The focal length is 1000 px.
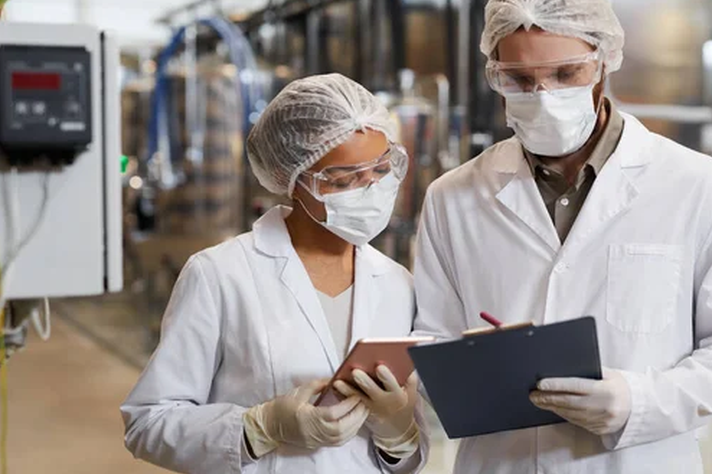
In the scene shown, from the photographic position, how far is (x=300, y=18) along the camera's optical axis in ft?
26.3

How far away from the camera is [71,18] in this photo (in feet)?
31.8

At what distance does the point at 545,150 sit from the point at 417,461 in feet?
1.84

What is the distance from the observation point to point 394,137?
1.74 m

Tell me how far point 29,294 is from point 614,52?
103cm

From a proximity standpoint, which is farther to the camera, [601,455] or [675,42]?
[675,42]

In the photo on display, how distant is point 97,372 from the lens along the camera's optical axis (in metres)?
6.04

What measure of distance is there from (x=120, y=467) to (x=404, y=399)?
2.98 meters

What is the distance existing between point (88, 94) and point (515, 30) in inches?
28.8

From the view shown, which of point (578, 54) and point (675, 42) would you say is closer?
point (578, 54)

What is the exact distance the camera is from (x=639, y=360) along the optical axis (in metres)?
1.57

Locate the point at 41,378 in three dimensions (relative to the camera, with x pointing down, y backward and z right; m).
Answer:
(0.84, -5.93, -1.87)

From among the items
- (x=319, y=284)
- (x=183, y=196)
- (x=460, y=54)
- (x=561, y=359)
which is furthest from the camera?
(x=183, y=196)

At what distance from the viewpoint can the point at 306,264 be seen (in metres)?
1.70

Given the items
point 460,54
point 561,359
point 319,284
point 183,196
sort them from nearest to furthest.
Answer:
1. point 561,359
2. point 319,284
3. point 460,54
4. point 183,196

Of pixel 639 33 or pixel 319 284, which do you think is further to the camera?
pixel 639 33

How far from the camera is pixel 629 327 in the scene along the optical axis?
158 centimetres

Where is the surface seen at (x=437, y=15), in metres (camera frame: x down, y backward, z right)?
(-1.30, -5.84, 0.48)

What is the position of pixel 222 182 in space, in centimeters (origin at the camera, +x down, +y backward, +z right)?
(-35, -634, -85)

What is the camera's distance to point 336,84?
1685mm

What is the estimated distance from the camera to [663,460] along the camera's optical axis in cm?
160

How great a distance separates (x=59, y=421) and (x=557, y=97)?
12.9ft

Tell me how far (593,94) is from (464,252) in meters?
0.34
